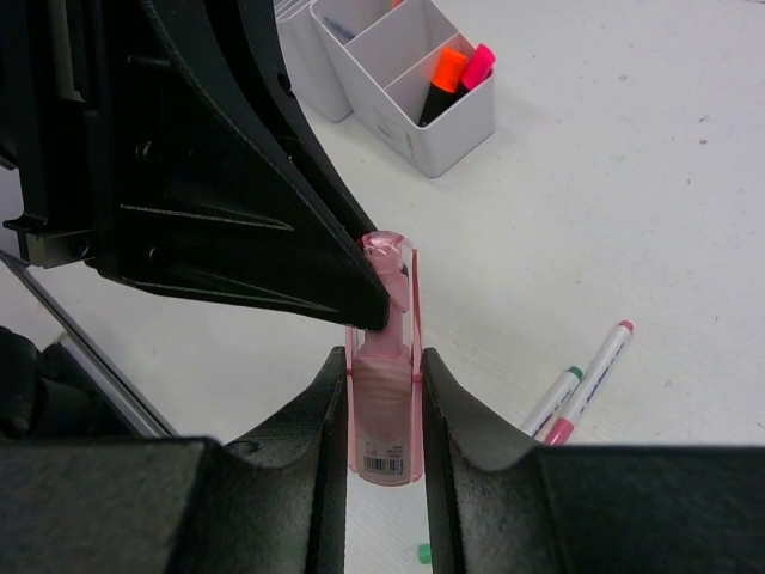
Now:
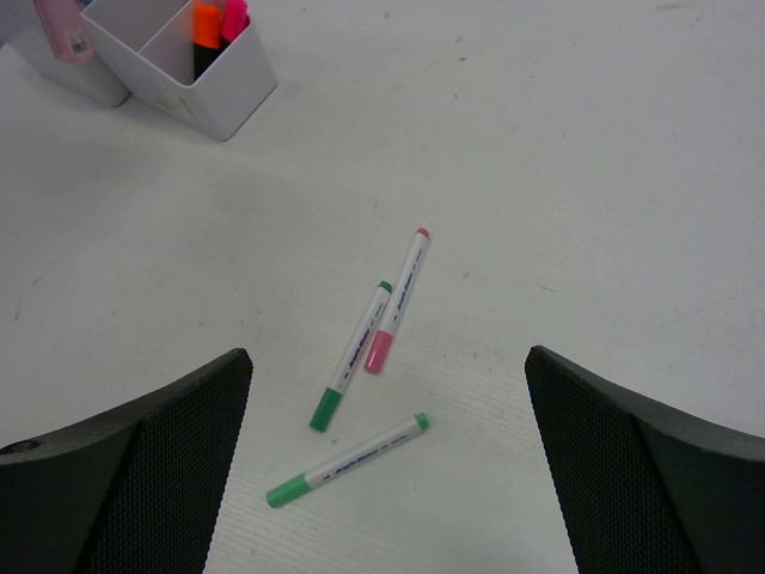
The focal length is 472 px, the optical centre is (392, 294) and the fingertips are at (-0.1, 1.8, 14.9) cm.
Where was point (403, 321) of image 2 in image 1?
[590, 412]
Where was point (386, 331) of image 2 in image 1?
[570, 421]
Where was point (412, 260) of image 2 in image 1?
[612, 354]
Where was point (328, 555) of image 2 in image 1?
out of view
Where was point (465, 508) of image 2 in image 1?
out of view
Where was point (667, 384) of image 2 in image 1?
out of view
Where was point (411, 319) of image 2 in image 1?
[597, 415]
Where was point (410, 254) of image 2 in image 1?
[610, 347]
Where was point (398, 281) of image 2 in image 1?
[592, 373]
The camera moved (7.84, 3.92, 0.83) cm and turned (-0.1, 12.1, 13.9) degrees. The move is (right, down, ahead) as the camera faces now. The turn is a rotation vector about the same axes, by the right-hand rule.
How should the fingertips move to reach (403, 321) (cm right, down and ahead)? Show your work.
Match in image 1: (590, 412)
Lens distortion: small
Corrected for the turn = (590, 412) rotated by (0.1, -12.1, -13.9) degrees = (502, 367)
Parallax in x = 502 - 403 = 99 px
Pixels from centre = 502 - 392 = 110 px
Depth = (focal length * move right - pixels from centre * move ahead) / parallax = (472 * 7.84 - 110 * 0.83) / 99 = (3700.48 - 91.3) / 99 = 3609.18 / 99 = 36.5 cm
Right of the camera = (x - centre x) * depth / focal length = (403 - 392) * 36.5 / 472 = 0.9 cm
Down from the camera = (y - centre y) * depth / focal length = (321 - 294) * 36.5 / 472 = 2.1 cm
From the fingertips = (right, down, depth) - fingertips = (0.9, 2.1, 36.5) - (-0.1, 1.8, 14.9) = (1.0, 0.3, 21.6) cm
Between the fingers? no
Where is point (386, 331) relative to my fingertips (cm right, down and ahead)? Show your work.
Match in image 1: (570, 421)
Lens distortion: small
Corrected for the turn = (570, 421) rotated by (0.1, -12.1, -13.9) degrees = (487, 381)
Parallax in x = 487 - 386 = 101 px
Pixels from centre = 487 - 392 = 95 px
Depth = (focal length * move right - pixels from centre * move ahead) / parallax = (472 * 7.84 - 95 * 0.83) / 101 = (3700.48 - 78.85) / 101 = 3621.63 / 101 = 35.9 cm
Right of the camera = (x - centre x) * depth / focal length = (386 - 392) * 35.9 / 472 = -0.5 cm
Down from the camera = (y - centre y) * depth / focal length = (331 - 294) * 35.9 / 472 = 2.8 cm
From the fingertips = (right, down, depth) - fingertips = (-0.5, 2.8, 35.9) - (-0.1, 1.8, 14.9) = (-0.4, 1.0, 21.0) cm
Between the fingers? no
